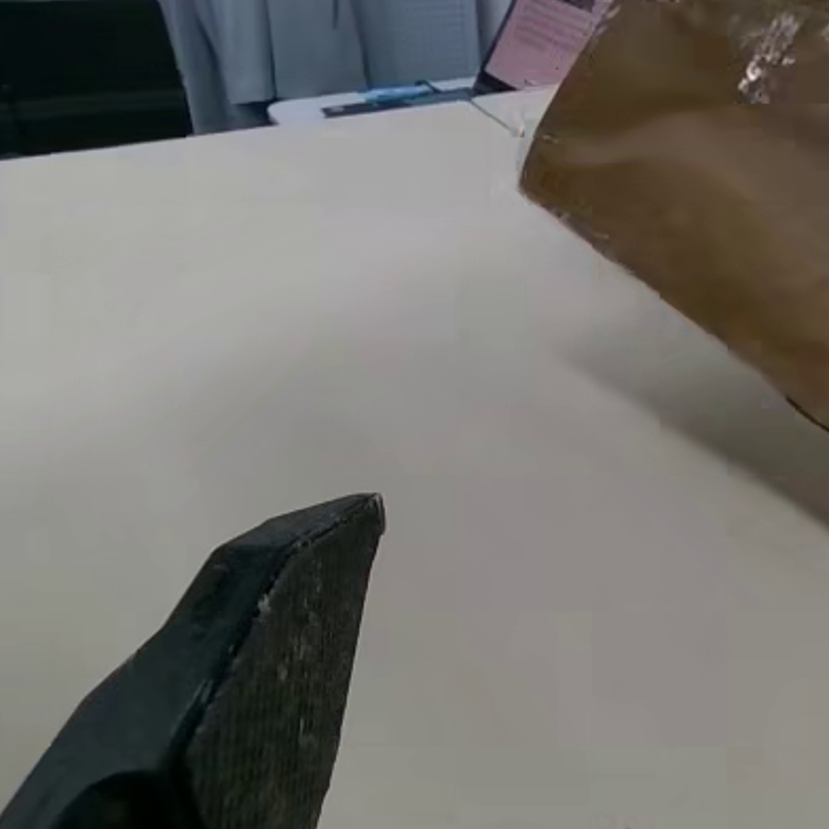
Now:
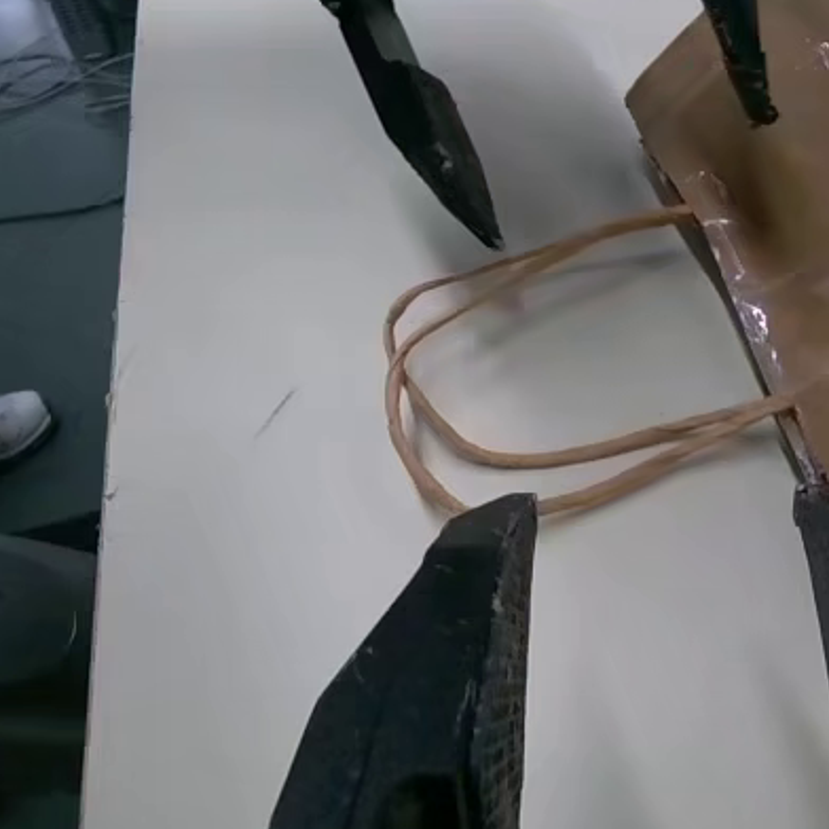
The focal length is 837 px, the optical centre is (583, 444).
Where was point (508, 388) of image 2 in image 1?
hidden
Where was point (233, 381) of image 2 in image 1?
hidden
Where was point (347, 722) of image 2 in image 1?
on the gripper
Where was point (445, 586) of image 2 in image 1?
on the gripper
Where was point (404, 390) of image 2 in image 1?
hidden
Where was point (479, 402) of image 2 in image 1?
hidden
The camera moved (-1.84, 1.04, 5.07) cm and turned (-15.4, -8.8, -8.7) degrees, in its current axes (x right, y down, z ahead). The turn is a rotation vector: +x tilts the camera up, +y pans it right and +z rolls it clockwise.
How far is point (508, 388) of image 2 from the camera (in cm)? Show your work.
Match in image 1: hidden, so can't triangulate
Estimated depth: about 21.2 cm
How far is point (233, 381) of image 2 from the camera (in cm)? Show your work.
Match in image 1: hidden, so can't triangulate
Estimated depth: about 21.4 cm
